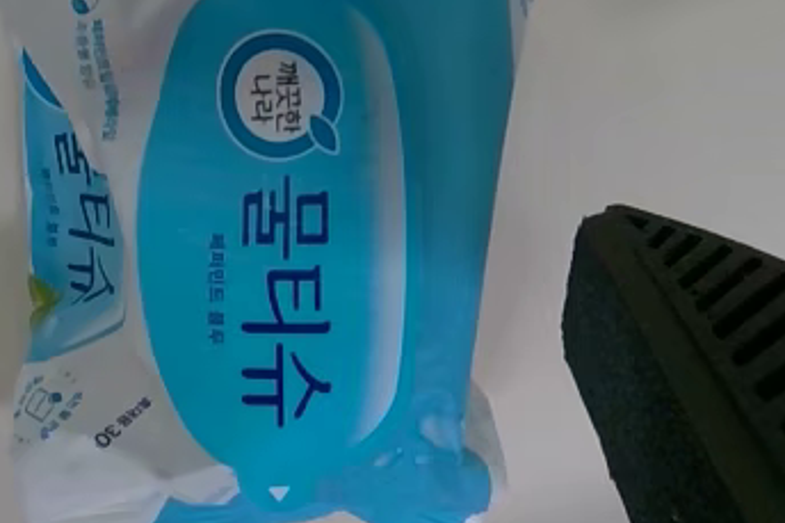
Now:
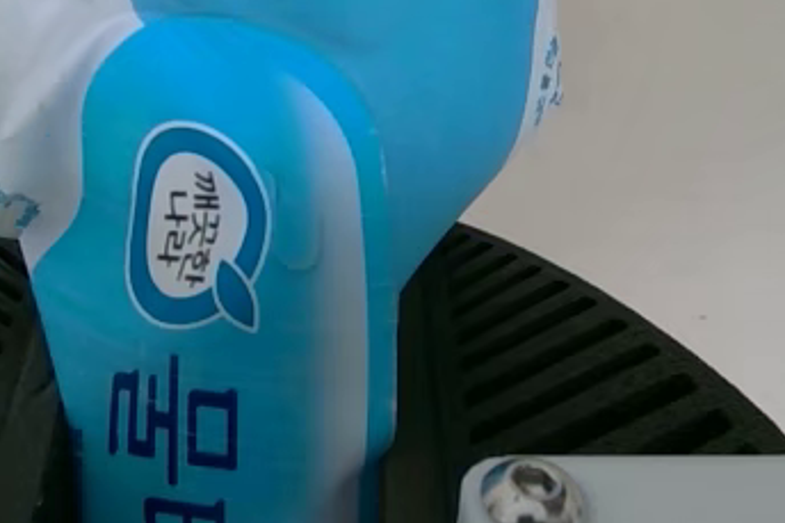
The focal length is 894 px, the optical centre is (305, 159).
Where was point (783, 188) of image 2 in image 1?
out of view
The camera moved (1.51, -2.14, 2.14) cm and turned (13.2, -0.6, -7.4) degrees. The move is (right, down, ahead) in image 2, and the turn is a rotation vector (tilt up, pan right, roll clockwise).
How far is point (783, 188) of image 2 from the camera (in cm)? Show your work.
Same point in image 1: out of view, so can't triangulate
Depth ≈ 16.7 cm
